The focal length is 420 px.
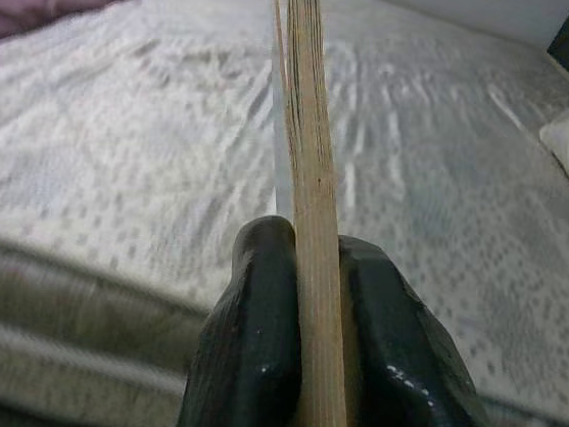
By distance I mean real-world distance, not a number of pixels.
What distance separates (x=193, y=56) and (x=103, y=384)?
1.637ft

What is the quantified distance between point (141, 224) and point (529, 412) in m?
0.35

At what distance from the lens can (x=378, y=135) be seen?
61.7 centimetres

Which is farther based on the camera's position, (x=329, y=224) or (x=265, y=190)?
(x=265, y=190)

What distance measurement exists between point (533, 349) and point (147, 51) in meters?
0.62

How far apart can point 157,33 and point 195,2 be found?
0.22 meters

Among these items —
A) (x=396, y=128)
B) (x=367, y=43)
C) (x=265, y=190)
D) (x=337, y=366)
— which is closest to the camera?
(x=337, y=366)

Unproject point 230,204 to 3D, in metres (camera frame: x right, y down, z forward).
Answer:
(-0.054, -0.009, 0.414)

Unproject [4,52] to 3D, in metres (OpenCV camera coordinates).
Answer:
(-0.353, -0.203, 0.525)

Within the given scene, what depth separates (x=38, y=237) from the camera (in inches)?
13.06

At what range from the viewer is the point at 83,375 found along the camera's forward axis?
349 mm

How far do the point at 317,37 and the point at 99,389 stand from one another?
36.8 cm

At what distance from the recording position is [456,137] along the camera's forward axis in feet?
2.26

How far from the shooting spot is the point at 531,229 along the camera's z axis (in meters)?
0.53

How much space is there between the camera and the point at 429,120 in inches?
28.15

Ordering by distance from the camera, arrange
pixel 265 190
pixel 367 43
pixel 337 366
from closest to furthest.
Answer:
pixel 337 366
pixel 265 190
pixel 367 43

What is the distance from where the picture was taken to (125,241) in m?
0.35

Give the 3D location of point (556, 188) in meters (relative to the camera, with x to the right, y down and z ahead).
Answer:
(0.422, -0.039, 0.650)

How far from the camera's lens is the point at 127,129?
1.534ft

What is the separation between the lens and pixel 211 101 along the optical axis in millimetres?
563

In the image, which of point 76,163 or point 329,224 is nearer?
point 329,224

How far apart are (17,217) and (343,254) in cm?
35.0

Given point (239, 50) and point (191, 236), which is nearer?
point (191, 236)
